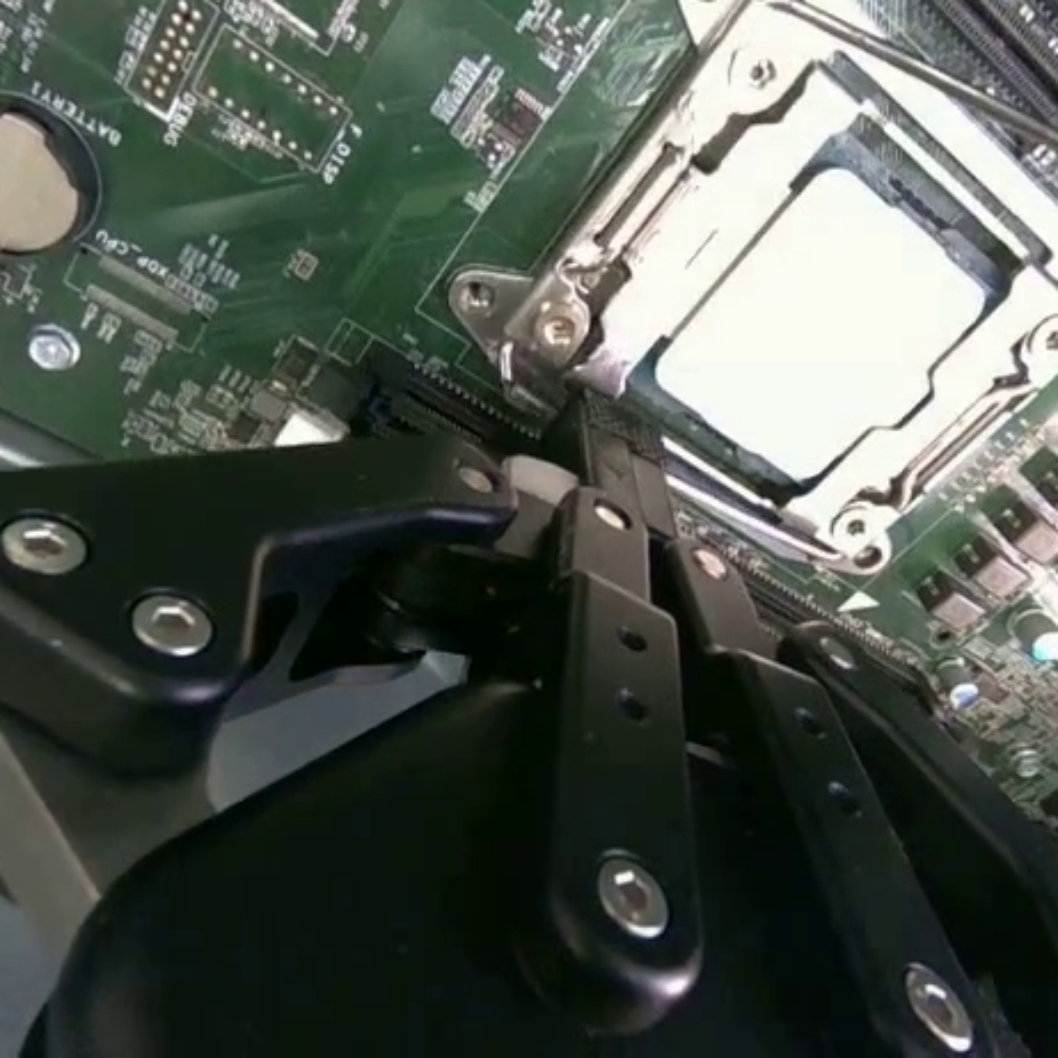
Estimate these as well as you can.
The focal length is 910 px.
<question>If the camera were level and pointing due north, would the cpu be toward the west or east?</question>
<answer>east</answer>
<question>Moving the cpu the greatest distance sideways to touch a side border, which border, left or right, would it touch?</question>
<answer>left</answer>
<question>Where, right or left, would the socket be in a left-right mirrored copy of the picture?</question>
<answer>left</answer>
